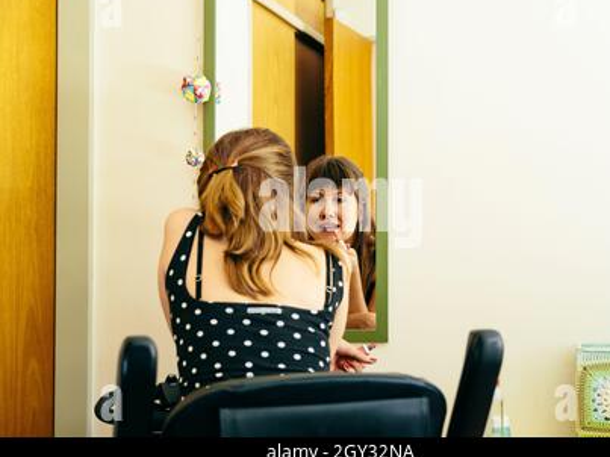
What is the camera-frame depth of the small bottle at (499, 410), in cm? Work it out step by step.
Opposite edges: (498, 382), (498, 437)
Actual size parallel to the image plane ≈ 13.6 cm
Size in pixels = 437 - 382 = 55 px
Focal length ≈ 910 px
Depth = focal length * actual size / size in pixels = 910 * 13.6 / 55 = 225.0 cm
